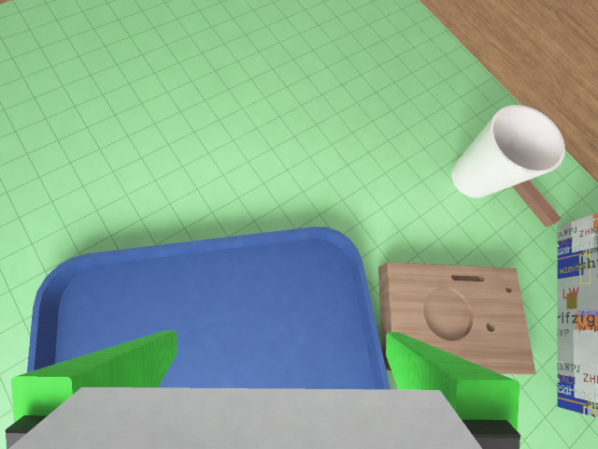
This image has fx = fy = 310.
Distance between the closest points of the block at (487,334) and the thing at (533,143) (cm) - 8 centimetres
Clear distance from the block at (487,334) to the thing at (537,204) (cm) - 9 centimetres
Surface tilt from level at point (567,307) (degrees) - 90 degrees
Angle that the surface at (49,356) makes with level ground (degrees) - 90 degrees
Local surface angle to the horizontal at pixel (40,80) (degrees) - 0 degrees
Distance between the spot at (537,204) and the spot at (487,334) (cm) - 18 centimetres
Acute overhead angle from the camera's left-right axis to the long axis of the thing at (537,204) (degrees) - 59 degrees
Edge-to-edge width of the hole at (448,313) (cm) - 5 centimetres
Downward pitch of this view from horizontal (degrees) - 71 degrees
